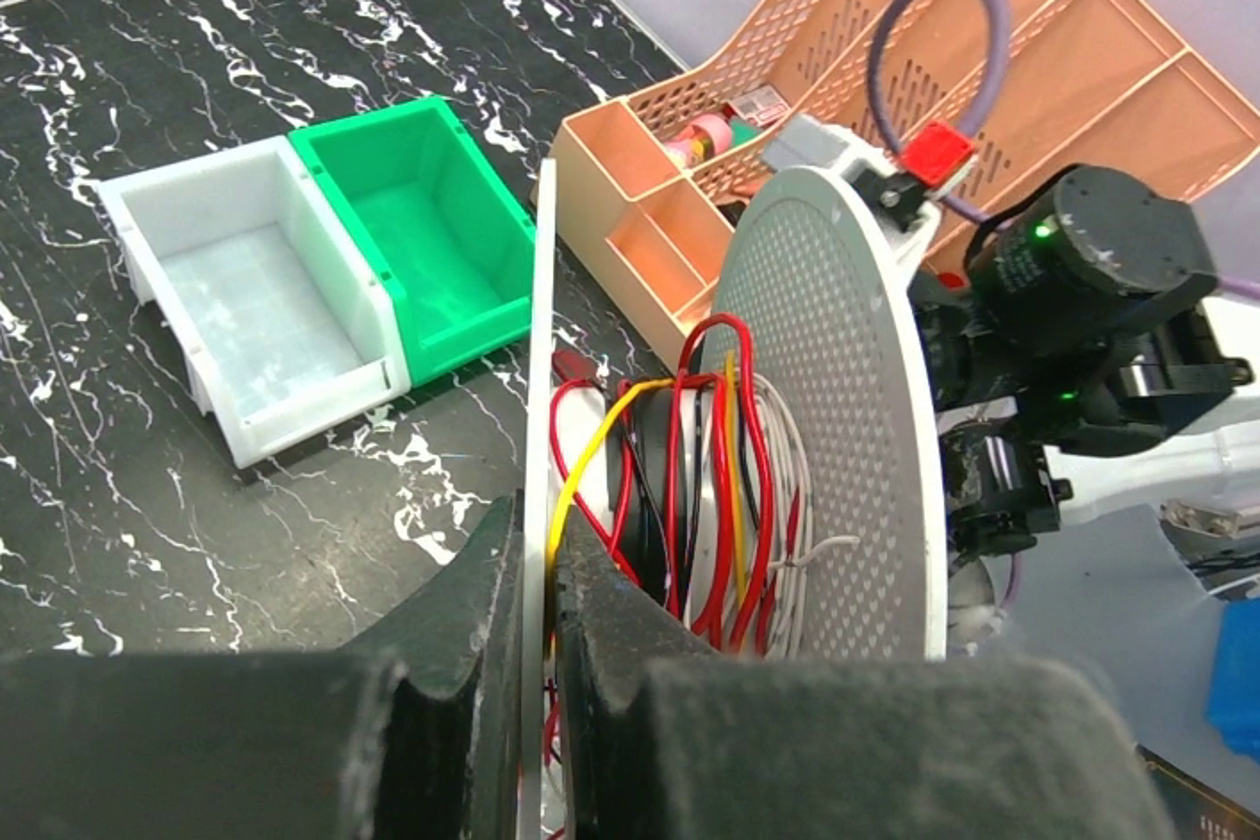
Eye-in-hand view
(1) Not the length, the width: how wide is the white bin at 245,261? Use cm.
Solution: 12.0 centimeters.
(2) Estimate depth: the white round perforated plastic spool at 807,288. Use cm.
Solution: 17.4 centimeters.
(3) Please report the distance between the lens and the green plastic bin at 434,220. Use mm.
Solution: 609 millimeters.
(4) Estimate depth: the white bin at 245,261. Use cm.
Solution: 54.4 centimeters.
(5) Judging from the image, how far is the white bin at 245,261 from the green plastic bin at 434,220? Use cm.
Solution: 14.8 centimeters.
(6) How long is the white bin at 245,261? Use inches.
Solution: 7.3 inches.
